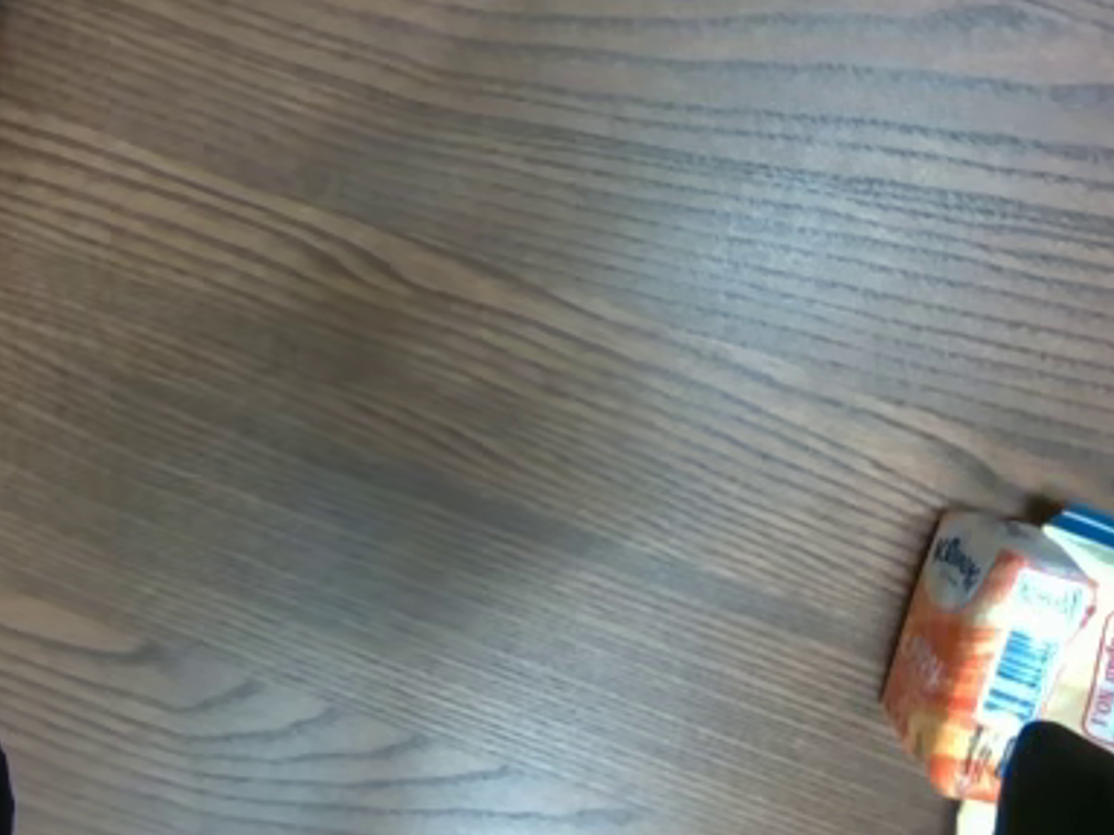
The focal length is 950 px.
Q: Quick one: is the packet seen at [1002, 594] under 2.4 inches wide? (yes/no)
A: Yes.
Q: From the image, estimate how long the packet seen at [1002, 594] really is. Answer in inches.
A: 3.0 inches.
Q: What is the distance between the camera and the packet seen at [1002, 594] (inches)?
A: 10.3 inches.
